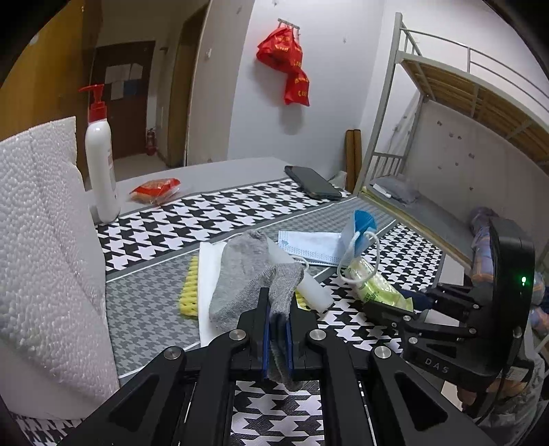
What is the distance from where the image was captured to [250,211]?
0.317 meters

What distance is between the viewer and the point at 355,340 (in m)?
0.166

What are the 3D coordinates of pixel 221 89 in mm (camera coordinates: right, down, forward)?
(-371, -1011, 1135)

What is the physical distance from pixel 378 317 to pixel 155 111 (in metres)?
3.873

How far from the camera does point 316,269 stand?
0.238 meters

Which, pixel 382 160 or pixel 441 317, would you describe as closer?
pixel 441 317

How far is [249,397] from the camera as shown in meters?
0.117

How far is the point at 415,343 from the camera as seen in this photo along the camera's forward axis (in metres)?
0.112

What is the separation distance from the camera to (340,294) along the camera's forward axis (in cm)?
21.2

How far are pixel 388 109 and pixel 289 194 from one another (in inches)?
85.87

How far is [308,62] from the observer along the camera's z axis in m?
1.168

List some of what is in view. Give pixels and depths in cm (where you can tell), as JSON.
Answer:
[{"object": "flat face mask", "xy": [309, 247], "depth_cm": 24.3}, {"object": "white tube", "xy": [309, 281], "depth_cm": 19.0}, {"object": "grey sock", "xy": [247, 274]}, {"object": "counter", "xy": [223, 213], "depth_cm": 30.1}, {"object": "white folded cloth", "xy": [208, 274], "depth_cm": 17.9}, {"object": "yellow bristled brush", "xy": [189, 292], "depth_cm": 16.7}]

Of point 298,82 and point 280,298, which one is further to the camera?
point 298,82

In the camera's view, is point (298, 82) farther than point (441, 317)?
Yes

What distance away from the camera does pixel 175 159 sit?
2384mm

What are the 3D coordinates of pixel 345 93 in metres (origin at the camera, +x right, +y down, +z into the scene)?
(0.660, -1.387, 1.586)

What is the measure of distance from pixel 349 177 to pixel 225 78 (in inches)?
63.39

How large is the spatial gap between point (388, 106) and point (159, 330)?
2.505m
